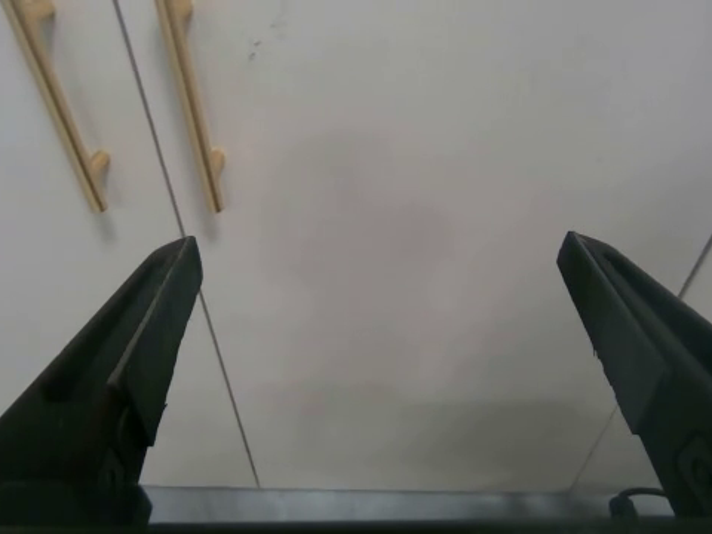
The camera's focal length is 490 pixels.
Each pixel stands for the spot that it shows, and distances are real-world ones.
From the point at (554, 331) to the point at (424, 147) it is 22.2 cm.
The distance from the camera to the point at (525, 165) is 33.6 cm.
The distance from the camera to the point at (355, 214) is 36.3 cm.
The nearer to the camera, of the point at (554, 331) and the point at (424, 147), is the point at (424, 147).
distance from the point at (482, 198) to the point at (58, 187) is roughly 30.9 cm
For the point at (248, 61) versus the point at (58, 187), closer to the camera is the point at (248, 61).
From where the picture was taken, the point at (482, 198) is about 35.3 cm away.
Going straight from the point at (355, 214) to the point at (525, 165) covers 12.4 cm.
